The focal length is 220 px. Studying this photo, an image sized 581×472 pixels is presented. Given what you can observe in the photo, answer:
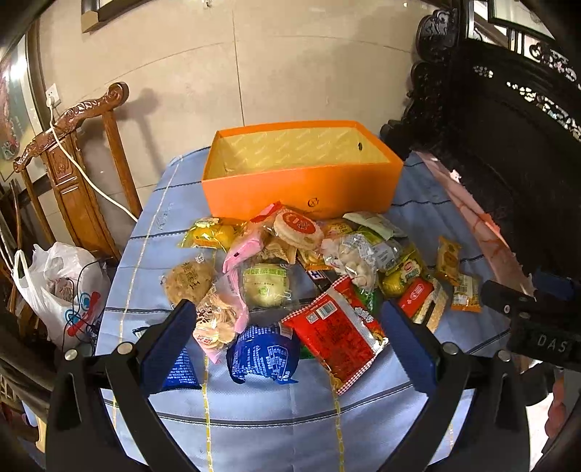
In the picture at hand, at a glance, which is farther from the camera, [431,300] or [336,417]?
[431,300]

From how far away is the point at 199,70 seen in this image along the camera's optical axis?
408 mm

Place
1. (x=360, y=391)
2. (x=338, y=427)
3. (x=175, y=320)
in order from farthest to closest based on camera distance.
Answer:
(x=360, y=391) → (x=338, y=427) → (x=175, y=320)

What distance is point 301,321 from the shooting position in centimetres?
23.7

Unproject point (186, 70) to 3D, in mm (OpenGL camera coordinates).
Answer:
(-254, 433, -402)

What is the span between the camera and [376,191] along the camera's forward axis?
36.7cm

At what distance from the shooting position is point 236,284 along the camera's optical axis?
254 mm

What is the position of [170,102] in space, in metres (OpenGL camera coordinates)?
(-0.315, 0.375, -0.460)

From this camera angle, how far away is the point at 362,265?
0.253 meters

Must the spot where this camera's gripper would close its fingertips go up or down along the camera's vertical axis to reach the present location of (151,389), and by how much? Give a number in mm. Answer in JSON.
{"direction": "down", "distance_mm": 18}

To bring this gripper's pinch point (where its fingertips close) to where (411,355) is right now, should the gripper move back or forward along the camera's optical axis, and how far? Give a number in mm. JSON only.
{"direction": "back", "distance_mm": 61}

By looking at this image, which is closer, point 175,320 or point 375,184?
point 175,320

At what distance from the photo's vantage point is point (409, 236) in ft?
1.212

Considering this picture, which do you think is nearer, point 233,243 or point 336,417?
point 336,417

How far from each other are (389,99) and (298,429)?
2.453ft

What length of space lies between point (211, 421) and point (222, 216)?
308 mm

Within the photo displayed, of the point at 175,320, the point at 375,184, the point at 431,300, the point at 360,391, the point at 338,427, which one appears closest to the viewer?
the point at 175,320

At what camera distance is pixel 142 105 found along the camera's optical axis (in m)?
0.445

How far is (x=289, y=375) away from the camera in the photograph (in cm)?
19.5

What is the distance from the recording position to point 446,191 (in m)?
0.464

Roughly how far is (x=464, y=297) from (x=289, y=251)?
0.976ft

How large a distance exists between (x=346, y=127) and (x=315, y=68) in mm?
180

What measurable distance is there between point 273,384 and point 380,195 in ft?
1.144

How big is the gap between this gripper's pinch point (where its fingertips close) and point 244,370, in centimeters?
14.1

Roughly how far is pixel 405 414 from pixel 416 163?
61.1 centimetres

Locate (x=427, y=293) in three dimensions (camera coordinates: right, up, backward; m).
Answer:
(0.190, -0.071, -0.251)

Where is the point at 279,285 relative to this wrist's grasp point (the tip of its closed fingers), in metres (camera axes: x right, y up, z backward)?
(-0.009, -0.022, -0.151)
